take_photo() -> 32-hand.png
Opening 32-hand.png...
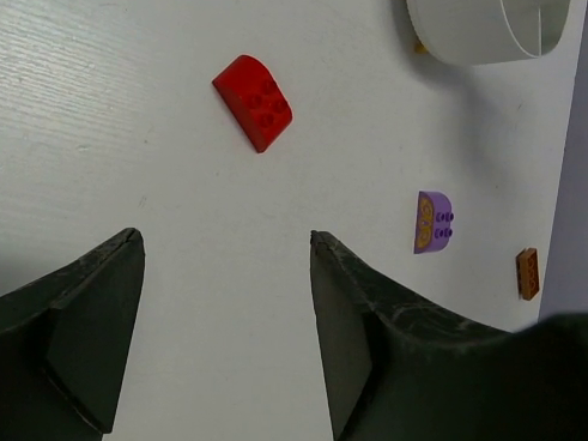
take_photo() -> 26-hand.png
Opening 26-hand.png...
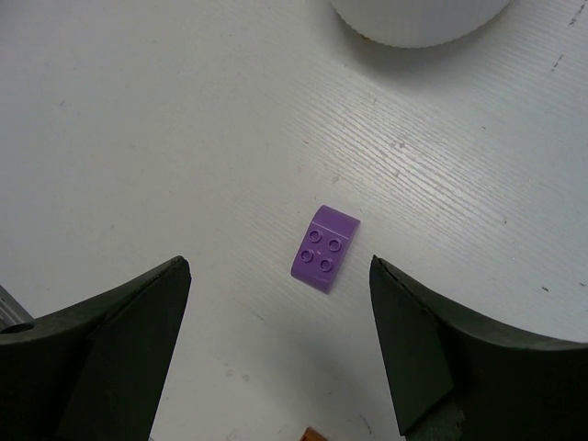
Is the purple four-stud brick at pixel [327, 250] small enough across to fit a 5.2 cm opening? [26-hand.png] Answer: yep
